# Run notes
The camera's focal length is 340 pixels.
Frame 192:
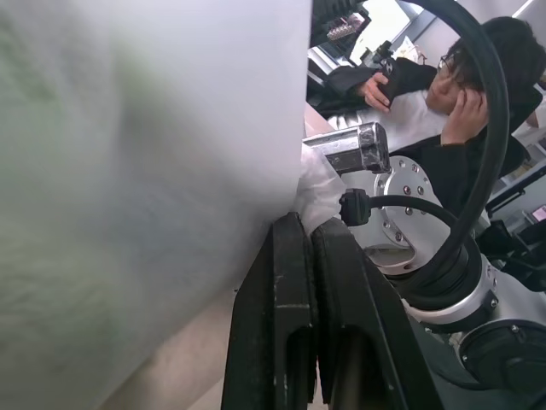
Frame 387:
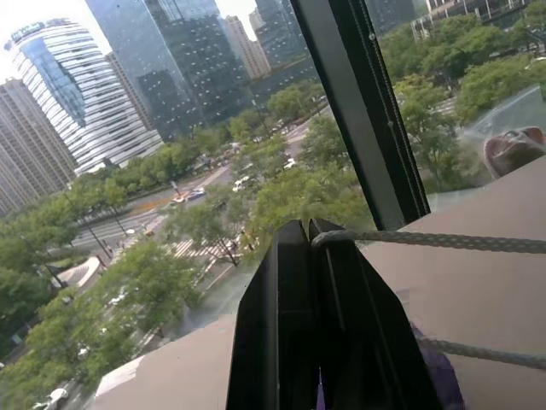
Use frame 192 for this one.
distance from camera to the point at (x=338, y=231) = 7.7 centimeters
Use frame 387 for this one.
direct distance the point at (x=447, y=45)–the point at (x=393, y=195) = 45.2 centimeters
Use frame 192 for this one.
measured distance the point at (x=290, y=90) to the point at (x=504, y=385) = 25.4 centimeters
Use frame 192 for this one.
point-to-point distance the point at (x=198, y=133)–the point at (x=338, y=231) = 3.7 centimeters
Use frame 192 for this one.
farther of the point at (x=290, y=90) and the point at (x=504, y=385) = The point at (x=504, y=385)
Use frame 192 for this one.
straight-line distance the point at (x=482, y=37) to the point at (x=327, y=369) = 10.4 centimeters
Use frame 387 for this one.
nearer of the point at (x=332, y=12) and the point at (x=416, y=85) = The point at (x=332, y=12)
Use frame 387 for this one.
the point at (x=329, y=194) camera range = 109.9 centimeters
